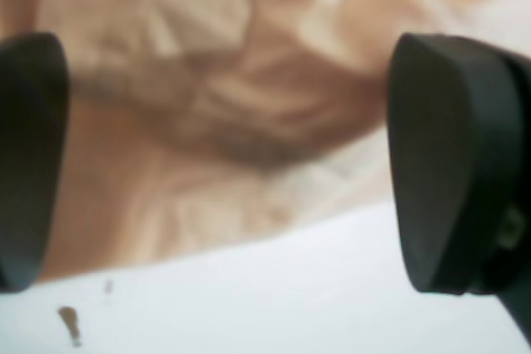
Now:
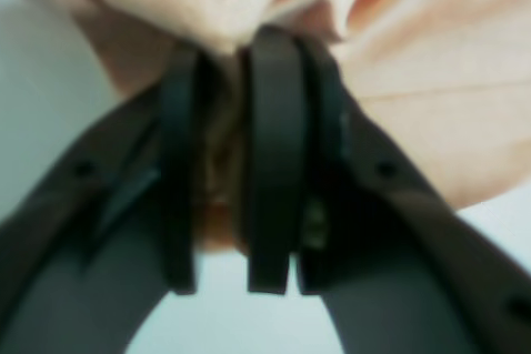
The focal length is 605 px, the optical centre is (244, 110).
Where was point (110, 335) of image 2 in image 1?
on the gripper
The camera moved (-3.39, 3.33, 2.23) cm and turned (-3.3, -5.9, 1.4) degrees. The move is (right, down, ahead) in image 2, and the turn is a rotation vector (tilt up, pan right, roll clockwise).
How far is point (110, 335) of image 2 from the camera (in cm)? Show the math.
Match in image 1: it moves with the camera, so can't triangulate
Estimated depth: about 8.6 cm
